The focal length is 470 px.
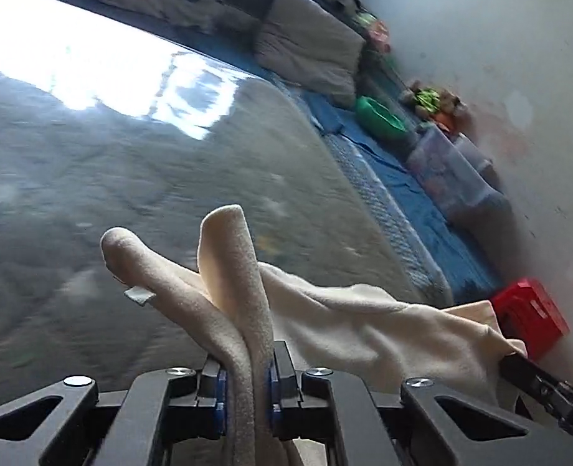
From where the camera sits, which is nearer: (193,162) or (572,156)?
(193,162)

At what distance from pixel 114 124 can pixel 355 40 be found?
6.833 feet

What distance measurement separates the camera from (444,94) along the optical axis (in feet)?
6.996

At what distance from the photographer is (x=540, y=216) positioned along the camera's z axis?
6.029 ft

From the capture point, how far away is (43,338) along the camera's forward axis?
184mm

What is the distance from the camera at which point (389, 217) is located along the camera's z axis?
5.109ft

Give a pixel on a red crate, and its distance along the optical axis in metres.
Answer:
[529,313], 1.528 metres

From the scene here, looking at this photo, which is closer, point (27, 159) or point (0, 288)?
point (0, 288)

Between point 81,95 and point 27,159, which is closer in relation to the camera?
point 27,159

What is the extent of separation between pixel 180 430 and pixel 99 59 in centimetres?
40.1

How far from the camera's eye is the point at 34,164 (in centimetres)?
25.0

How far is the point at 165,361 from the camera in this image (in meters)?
0.222

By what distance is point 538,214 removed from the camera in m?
1.843

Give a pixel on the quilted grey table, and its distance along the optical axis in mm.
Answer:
(71,200), 252 mm

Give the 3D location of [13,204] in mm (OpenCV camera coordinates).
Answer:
(-148, -16, 221)

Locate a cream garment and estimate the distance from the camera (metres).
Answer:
(345, 325), 0.191 metres

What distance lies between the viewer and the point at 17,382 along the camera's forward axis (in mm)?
161

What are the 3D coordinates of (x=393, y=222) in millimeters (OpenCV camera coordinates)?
(362, -37, 1544)

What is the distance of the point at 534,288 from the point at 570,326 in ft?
1.055

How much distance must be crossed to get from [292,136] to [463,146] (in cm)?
157.2
